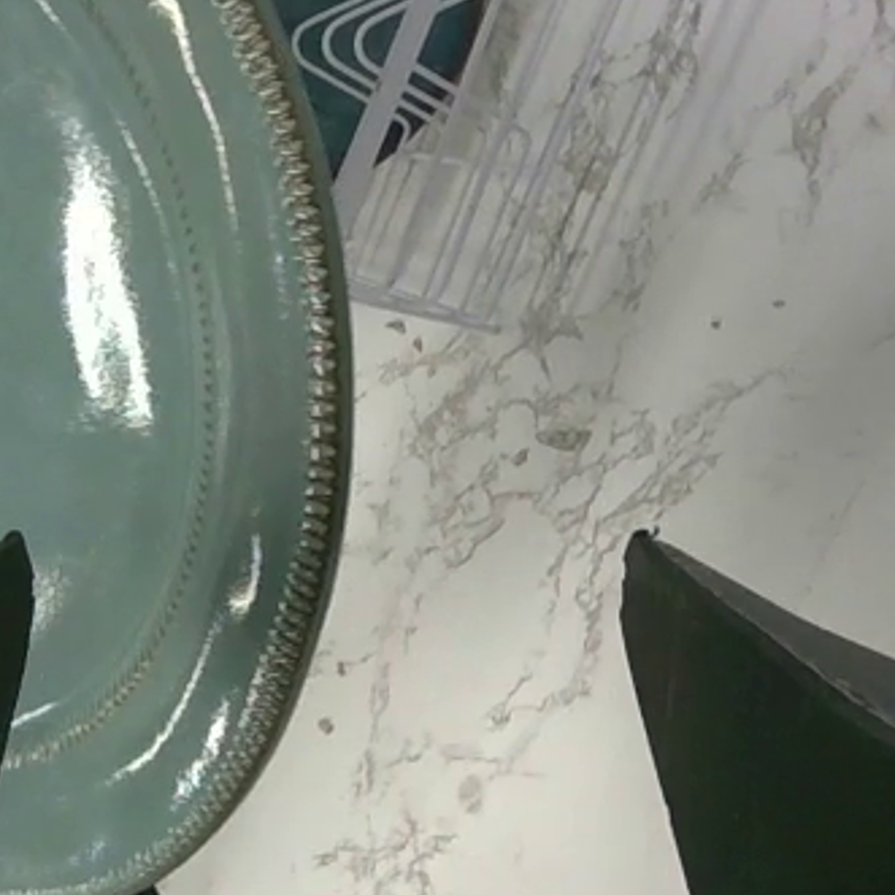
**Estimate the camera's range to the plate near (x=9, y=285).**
17.8 centimeters.

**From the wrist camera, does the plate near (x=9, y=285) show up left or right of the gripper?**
Left.

